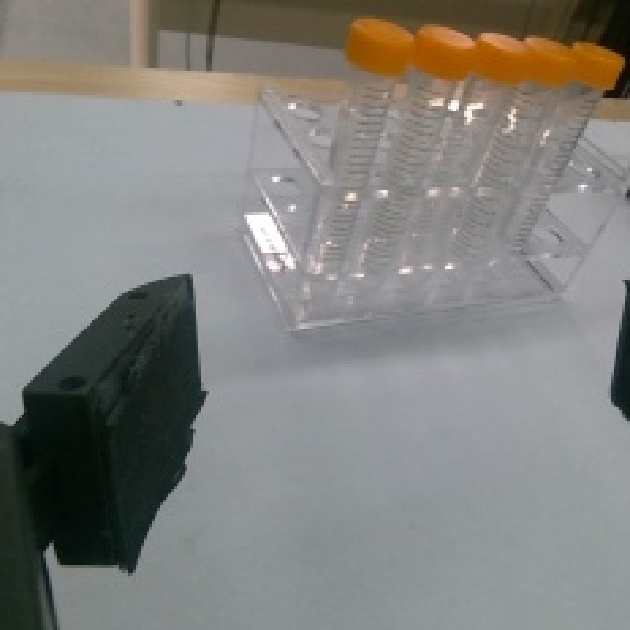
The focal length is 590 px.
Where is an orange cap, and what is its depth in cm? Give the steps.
Pixel: (381, 44)
Edge pixels: (347, 36), (409, 57)
Apparent span = sqrt((409 - 347)^2 + (57 - 36)^2) = 65 px
Real span: about 2.0 cm
Depth = focal length * real span / apparent span = 590 * 2.0 / 65 = 18.2 cm
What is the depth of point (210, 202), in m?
0.31
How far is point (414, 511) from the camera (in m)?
0.20
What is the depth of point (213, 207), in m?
0.30
